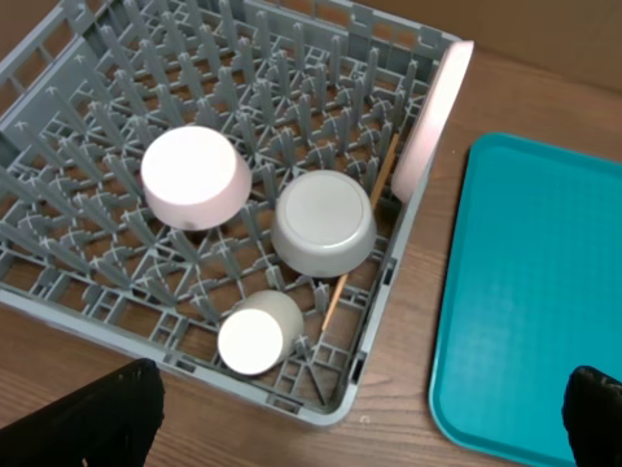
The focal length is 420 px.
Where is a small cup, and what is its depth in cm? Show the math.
Pixel: (322, 225)
Endpoints: (323, 170), (323, 276)
Size in pixels = 276 − 170 = 106 px
Physical size ≈ 11.2 cm
Depth = focal length × physical size ÷ size in pixels = 420 × 11.2 ÷ 106 = 44.4 cm
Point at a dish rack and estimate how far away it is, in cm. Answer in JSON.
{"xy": [302, 75], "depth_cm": 60.1}
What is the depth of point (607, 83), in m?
0.668
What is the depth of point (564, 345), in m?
0.499
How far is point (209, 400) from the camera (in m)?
0.441
